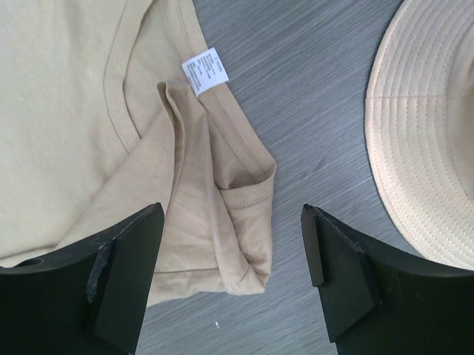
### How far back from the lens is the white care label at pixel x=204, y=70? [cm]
24.0

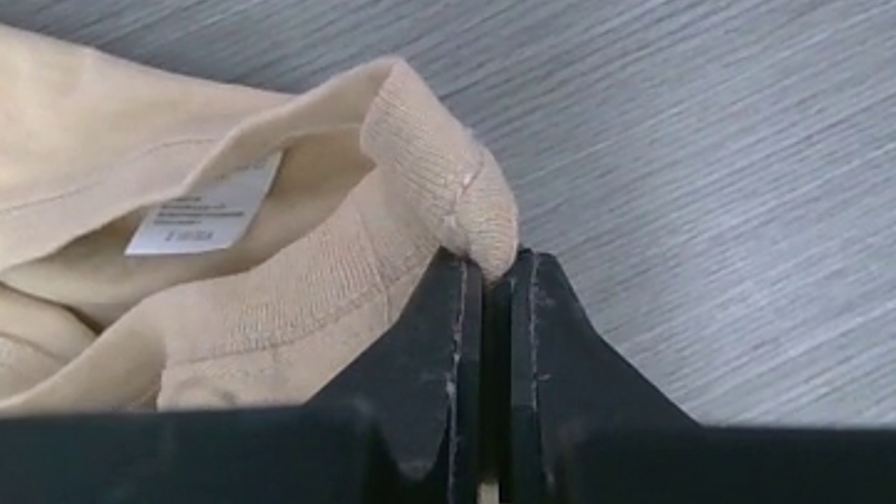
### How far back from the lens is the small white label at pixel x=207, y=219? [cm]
22.8

